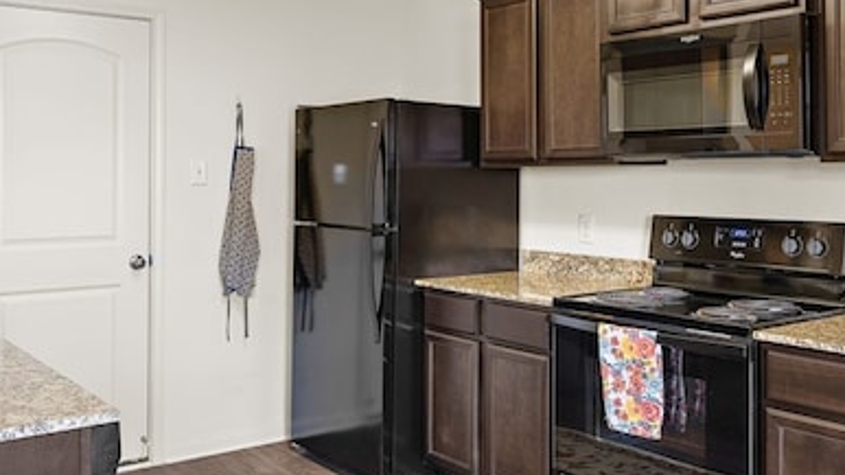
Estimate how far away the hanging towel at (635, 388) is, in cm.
285.7
